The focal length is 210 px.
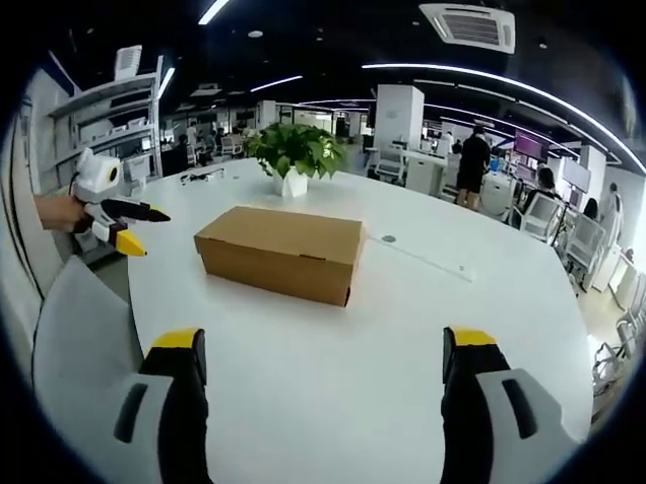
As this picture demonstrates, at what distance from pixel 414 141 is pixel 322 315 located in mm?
5776

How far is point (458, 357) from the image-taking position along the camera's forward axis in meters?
0.069

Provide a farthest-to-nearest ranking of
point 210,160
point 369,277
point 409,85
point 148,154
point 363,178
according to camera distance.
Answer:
point 210,160
point 409,85
point 148,154
point 363,178
point 369,277

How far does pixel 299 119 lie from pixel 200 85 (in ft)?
10.478

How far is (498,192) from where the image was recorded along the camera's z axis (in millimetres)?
2065

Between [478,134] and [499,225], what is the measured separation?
6.815 feet

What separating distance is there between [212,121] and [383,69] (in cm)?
513.8

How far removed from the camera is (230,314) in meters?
0.315

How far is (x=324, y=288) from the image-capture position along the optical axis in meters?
0.335

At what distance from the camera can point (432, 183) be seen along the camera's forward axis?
2771mm

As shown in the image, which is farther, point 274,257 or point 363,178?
point 363,178

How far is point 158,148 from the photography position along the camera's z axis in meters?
1.513

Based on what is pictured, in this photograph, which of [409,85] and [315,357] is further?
[409,85]

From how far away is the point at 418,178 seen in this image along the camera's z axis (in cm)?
282.9

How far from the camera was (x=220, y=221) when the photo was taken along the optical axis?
1.334ft

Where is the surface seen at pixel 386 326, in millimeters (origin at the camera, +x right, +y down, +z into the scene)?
(100, 134, 310)

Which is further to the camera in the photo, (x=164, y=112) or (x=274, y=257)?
(x=164, y=112)

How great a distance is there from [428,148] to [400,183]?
2.704 meters

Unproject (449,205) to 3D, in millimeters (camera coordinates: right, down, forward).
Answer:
(594, -170, 871)

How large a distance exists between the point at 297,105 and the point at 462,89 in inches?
185.74

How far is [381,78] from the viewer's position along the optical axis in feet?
13.423

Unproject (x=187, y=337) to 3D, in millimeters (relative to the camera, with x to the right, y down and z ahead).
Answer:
(-68, 48, 83)

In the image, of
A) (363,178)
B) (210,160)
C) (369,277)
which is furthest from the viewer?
(210,160)
